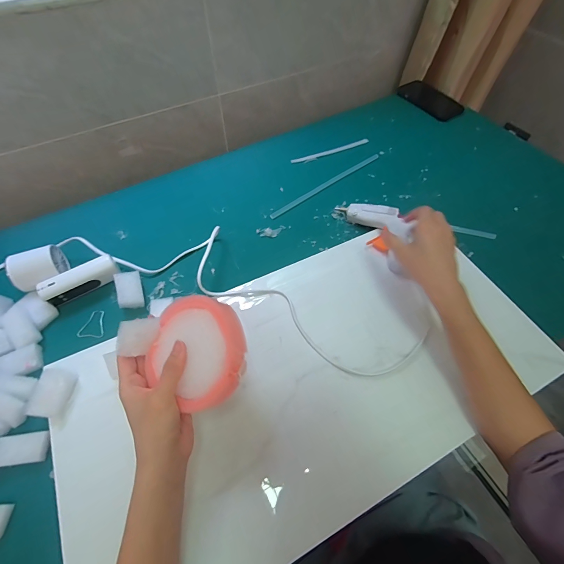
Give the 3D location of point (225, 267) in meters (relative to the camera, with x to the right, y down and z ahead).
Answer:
(-0.087, -0.022, 0.461)

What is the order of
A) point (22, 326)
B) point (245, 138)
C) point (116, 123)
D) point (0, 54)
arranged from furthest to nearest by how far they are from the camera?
point (245, 138)
point (116, 123)
point (0, 54)
point (22, 326)

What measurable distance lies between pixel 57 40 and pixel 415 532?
2.944 feet

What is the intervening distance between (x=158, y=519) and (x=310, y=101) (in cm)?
84.4

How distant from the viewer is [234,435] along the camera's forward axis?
34.2 cm

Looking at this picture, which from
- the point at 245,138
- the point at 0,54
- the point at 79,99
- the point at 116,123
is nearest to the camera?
the point at 0,54

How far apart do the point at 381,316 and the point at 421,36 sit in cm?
73.8

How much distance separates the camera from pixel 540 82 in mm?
861

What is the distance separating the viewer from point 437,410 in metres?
0.351

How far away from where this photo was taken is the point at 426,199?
557 mm

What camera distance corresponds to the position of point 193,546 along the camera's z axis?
11.16 inches

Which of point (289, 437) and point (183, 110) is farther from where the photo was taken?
point (183, 110)

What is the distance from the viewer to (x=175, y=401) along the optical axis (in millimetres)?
265

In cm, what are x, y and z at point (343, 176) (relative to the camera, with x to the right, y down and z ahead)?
(11.8, -20.3, 58.0)

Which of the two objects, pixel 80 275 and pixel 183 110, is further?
pixel 183 110

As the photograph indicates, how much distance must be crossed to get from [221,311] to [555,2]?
1283mm

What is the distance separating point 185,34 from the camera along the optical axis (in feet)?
1.732

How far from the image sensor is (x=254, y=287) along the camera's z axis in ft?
1.424

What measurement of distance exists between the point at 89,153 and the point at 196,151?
0.220 m

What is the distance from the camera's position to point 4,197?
0.577 meters

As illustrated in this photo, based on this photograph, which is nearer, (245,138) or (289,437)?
(289,437)

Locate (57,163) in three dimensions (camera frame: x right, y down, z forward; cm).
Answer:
(-43.5, -23.0, 58.3)

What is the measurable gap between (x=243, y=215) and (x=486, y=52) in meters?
0.751
